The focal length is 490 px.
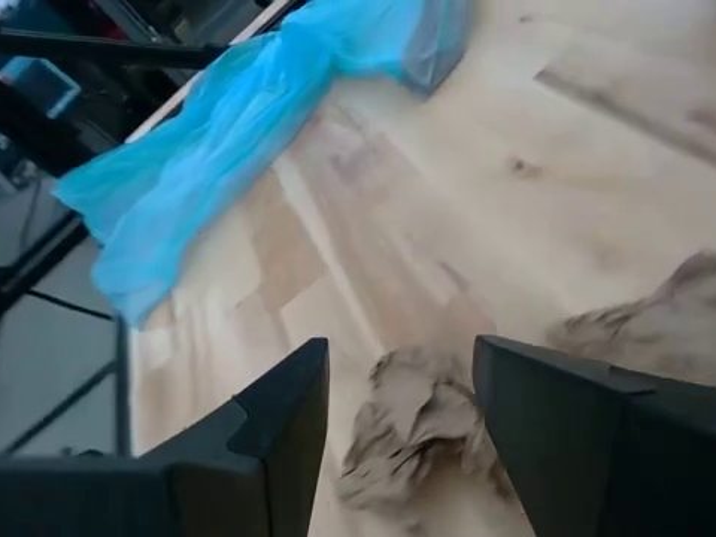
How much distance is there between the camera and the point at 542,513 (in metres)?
0.078

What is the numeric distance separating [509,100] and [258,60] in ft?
0.955

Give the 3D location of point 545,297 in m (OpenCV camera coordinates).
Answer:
(0.088, 0.014, 0.226)

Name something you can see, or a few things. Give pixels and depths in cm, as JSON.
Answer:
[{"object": "brown wad", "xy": [421, 425], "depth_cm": 19.4}]

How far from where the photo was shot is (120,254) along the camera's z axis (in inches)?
16.45

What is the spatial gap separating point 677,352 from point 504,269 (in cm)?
8.8

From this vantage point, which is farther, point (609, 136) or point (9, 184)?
point (9, 184)

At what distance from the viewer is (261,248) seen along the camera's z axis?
376mm

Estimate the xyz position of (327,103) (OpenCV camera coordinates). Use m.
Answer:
(-0.028, -0.151, 0.443)

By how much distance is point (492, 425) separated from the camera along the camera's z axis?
9.7 cm

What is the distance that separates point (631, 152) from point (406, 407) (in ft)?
0.561

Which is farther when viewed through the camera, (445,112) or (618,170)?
(445,112)

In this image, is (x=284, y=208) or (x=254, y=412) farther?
(x=284, y=208)

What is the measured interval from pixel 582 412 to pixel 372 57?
1.218ft

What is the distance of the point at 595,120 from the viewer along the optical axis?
0.873 feet

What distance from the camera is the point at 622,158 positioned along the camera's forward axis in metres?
0.244

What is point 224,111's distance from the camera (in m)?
0.491

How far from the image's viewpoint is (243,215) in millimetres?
418
